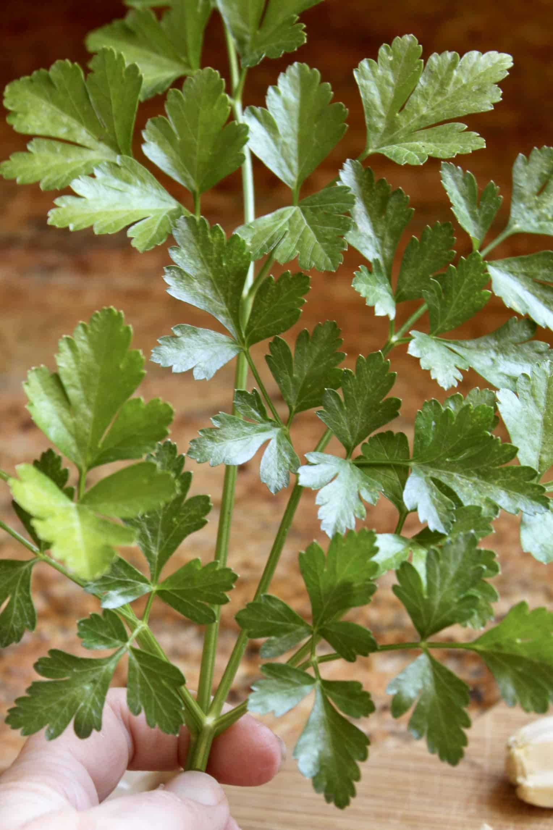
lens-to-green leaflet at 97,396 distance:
31.3 cm
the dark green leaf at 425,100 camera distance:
36.6 cm
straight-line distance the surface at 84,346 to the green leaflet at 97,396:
1.2 cm
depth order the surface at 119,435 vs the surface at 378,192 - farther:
The surface at 378,192
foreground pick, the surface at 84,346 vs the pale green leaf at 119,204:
The surface at 84,346
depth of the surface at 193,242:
34.8 cm
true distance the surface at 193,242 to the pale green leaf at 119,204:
3.0 cm
